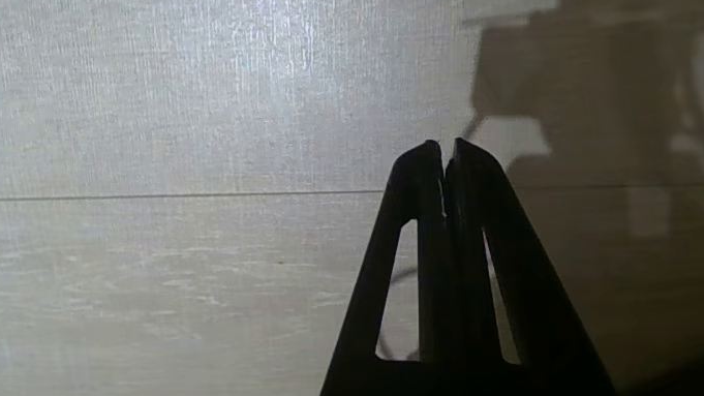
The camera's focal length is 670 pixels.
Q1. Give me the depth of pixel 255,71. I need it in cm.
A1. 47.4 centimetres

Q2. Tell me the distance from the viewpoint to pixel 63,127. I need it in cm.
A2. 49.8 centimetres

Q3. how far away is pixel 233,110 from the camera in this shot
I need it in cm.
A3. 48.4 centimetres

